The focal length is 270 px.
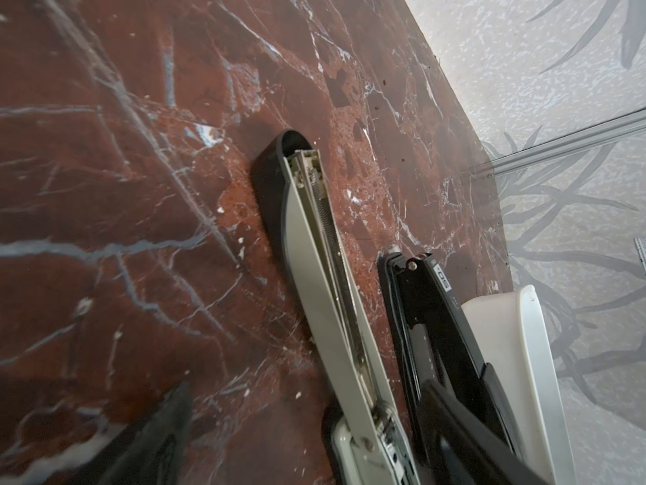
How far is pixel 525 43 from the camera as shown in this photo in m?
0.50

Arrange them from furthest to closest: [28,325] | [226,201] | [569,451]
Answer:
1. [569,451]
2. [226,201]
3. [28,325]

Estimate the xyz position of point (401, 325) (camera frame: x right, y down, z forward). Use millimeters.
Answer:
(59, 58, 210)

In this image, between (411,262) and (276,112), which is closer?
(276,112)

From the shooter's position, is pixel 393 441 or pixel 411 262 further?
pixel 411 262

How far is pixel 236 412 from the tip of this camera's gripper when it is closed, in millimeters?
36

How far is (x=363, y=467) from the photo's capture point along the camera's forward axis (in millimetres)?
139

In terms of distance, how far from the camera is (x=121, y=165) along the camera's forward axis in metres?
0.09

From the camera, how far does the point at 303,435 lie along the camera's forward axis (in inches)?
5.25

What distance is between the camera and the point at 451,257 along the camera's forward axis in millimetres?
353

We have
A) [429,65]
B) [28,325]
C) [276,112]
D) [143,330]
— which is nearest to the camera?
[28,325]

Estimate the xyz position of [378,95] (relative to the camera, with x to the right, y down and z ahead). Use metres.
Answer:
(0.053, -0.135, 0.271)

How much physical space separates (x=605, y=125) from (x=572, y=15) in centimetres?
32.2

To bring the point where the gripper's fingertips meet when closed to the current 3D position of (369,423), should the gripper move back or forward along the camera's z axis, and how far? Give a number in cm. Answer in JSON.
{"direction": "forward", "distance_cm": 3.5}

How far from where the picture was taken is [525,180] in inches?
29.98

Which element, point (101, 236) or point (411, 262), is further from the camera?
point (411, 262)

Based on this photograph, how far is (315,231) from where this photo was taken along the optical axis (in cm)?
12.4

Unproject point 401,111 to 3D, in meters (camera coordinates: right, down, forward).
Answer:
(0.088, -0.138, 0.313)

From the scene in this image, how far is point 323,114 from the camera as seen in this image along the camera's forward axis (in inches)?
7.64

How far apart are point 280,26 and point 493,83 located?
570 millimetres

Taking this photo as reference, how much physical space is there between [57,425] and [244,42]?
17.2 centimetres

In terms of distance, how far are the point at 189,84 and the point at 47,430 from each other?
125 mm

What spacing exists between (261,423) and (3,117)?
13.3cm

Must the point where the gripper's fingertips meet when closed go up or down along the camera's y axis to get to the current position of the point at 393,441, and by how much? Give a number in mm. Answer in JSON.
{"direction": "down", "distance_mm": 43}

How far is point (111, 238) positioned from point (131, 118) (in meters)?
0.04

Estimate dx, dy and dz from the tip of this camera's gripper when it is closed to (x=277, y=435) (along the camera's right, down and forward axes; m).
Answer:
(-0.013, 0.031, 0.028)

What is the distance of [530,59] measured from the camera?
1.740ft
